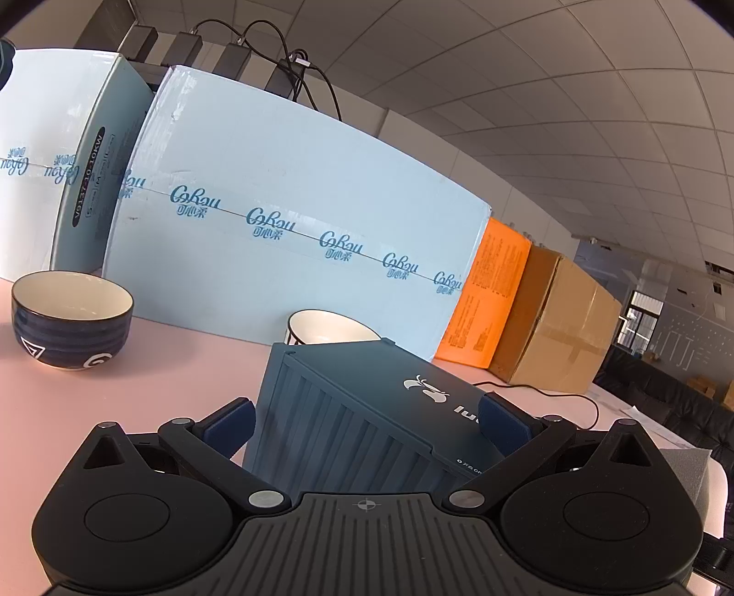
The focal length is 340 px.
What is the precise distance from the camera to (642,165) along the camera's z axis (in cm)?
225.9

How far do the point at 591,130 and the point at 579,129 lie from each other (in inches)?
5.34

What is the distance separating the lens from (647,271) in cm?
440.4

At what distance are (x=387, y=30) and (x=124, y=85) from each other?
2848mm

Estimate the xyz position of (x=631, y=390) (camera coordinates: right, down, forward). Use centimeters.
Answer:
(179.0, 49.9, 177.8)

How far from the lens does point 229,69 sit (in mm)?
366

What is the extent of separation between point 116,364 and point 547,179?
16.256ft

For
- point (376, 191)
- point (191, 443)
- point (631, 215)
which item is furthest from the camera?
point (631, 215)

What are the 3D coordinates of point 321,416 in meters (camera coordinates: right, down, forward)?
(-0.020, 0.043, 0.142)

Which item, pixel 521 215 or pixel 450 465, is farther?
pixel 521 215

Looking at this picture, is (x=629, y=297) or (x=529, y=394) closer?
(x=529, y=394)

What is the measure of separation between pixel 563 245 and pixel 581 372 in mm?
5756

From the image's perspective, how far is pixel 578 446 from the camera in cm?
8.2

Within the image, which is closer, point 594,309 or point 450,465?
point 450,465

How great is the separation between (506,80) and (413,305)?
2.903 metres

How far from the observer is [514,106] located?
2609mm

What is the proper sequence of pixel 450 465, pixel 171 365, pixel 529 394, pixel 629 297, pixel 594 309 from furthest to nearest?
pixel 629 297, pixel 594 309, pixel 529 394, pixel 171 365, pixel 450 465

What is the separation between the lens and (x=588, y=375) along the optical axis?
2.660ft

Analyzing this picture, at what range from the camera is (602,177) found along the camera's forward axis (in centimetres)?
300.6

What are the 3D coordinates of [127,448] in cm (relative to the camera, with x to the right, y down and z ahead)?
(-6.4, 3.5, 7.0)

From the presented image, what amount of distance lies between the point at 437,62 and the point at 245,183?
120.26 inches

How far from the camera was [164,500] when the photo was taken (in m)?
0.054

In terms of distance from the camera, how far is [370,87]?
3.397 m
